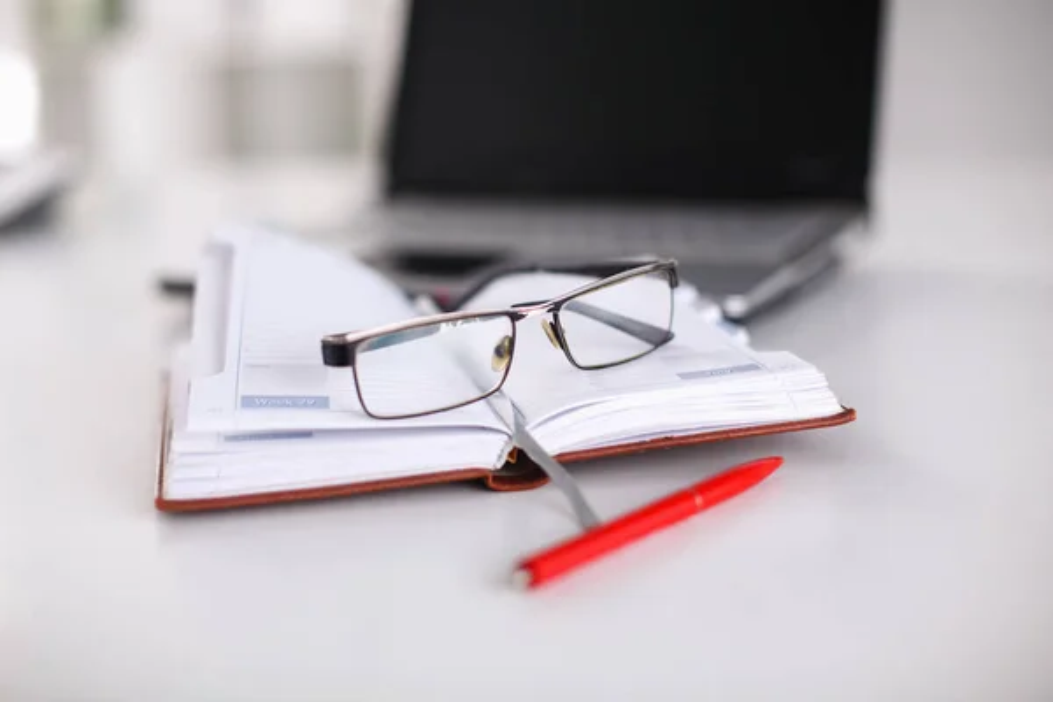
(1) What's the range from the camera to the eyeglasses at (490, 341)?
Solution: approx. 69.5 centimeters
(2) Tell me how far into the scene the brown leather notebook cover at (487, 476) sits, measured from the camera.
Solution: approx. 63.3 centimeters
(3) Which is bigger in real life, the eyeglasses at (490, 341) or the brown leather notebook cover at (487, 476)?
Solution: the brown leather notebook cover
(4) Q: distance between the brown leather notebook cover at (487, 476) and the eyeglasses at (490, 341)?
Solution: approx. 8.1 centimeters
